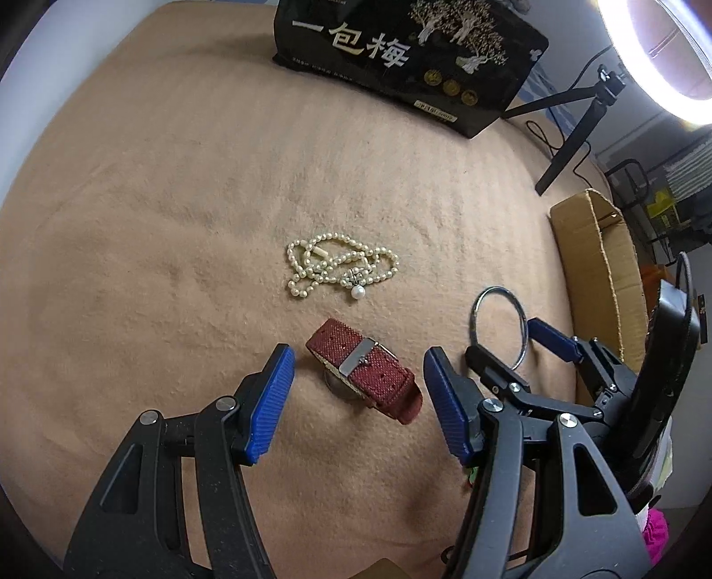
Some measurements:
Please give distance of the surface at <315, 456> from the surface at <372, 484>.
around 4.4 cm
Please give distance of the surface at <505, 175> from the surface at <159, 273>.
around 32.8 cm
Please give distance of the surface at <561, 180> from the surface at <189, 299>.
around 48.3 cm
Can you tell me whether the surface at <372, 484> or the surface at <449, 59> is closer to the camera?
the surface at <372, 484>
